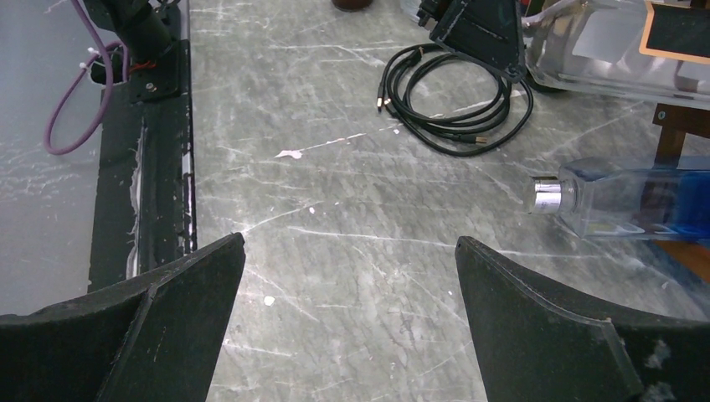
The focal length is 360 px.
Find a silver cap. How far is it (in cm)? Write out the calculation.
Location: (543, 194)
Edges: (542, 177), (542, 213)
Span in pixels = 213 - 177 = 36 px
Actual span ≈ 3.1 cm
Distance from the camera = focal length * actual span / span in pixels = 360 * 3.1 / 36 = 31.0 cm
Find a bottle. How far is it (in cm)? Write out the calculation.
Location: (635, 198)
Edges: (617, 159), (617, 237)
Span in pixels = 237 - 159 = 78 px
Actual span ≈ 6.5 cm
Distance from the camera = focal length * actual span / span in pixels = 360 * 6.5 / 78 = 30.0 cm
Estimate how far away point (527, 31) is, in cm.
28.8
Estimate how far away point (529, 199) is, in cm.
32.0
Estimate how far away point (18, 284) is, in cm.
40.0
